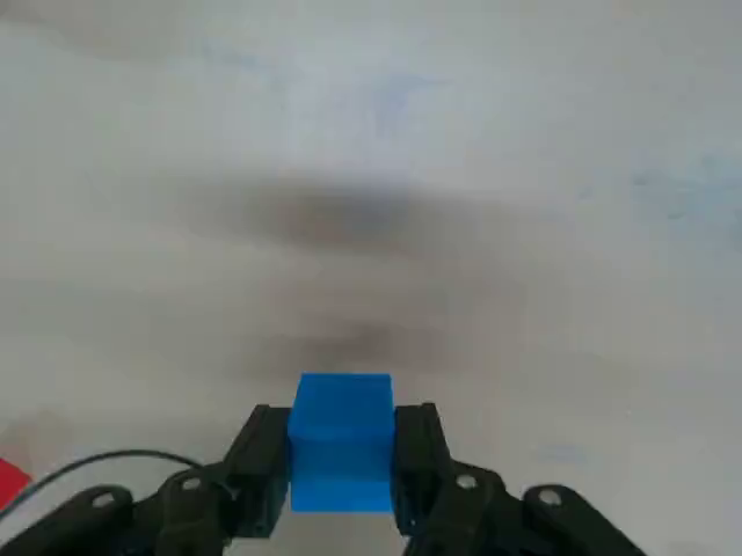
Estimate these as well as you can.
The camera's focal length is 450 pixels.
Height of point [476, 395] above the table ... 0.0 centimetres
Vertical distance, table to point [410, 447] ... 16.1 centimetres
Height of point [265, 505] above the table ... 17.3 centimetres
